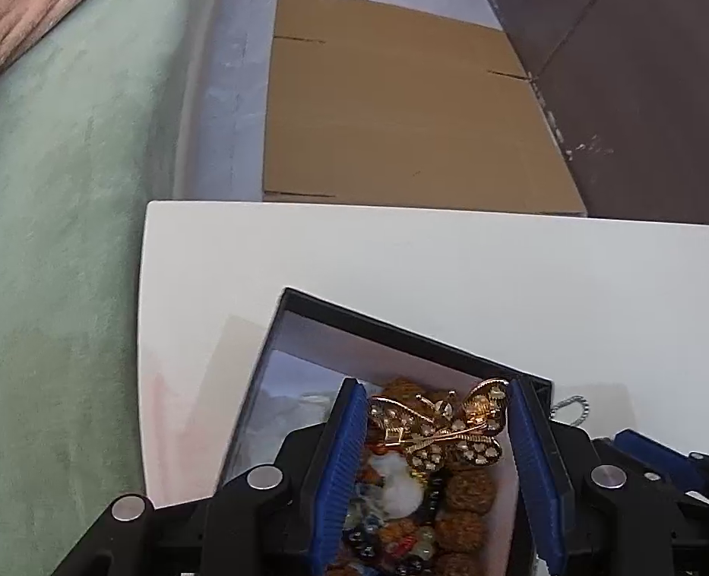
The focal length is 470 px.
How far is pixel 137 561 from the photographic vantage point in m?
0.06

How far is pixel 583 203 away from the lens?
0.96 meters

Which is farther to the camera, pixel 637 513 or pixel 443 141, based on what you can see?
pixel 443 141

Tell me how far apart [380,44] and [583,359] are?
1018 millimetres

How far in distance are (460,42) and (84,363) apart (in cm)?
124.3

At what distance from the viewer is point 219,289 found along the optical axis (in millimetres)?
207

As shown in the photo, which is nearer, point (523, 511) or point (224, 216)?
point (523, 511)

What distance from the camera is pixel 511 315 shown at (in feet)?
0.79

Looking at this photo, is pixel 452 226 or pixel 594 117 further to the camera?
pixel 594 117

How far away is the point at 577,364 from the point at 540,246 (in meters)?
0.08

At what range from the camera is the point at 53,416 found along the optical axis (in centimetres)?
16.7

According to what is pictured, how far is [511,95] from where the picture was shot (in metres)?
1.07

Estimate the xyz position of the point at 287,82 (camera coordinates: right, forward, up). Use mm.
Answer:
(-151, 902, 422)

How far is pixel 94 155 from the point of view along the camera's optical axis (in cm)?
22.5

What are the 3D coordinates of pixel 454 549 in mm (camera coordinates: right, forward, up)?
(34, 154, -99)

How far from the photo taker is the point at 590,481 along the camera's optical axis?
0.226ft
